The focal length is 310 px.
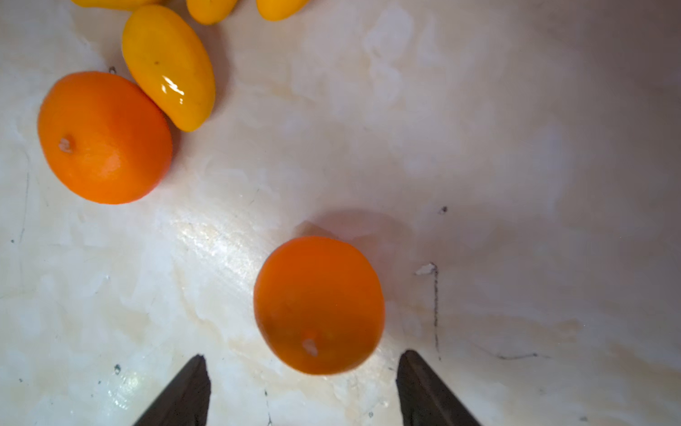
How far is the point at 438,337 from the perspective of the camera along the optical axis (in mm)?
121

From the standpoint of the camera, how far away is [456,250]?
11.5cm

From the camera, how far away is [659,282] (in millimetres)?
113

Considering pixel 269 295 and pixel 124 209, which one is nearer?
pixel 269 295

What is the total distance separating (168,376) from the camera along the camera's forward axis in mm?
132

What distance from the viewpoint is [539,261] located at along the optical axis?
0.375ft

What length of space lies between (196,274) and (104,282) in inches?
1.83

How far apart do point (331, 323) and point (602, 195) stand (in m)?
0.10

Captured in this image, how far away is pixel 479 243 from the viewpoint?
0.12 metres

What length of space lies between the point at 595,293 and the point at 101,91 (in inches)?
6.90

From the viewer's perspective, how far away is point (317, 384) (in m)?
0.13

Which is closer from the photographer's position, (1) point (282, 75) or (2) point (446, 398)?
(2) point (446, 398)

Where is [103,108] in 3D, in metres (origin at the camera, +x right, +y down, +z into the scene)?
(-0.076, -0.031, 0.088)

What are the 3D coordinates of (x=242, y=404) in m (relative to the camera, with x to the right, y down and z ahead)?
(-0.043, 0.077, 0.131)

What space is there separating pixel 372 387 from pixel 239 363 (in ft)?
0.18

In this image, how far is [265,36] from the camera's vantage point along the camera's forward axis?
0.354 ft

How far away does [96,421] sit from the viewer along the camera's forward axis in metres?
0.14

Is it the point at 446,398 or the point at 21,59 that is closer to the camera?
the point at 446,398

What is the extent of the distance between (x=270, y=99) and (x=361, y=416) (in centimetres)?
12.2

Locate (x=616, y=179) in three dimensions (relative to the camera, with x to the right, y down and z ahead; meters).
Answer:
(0.088, -0.010, 0.109)

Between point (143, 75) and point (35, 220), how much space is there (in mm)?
95
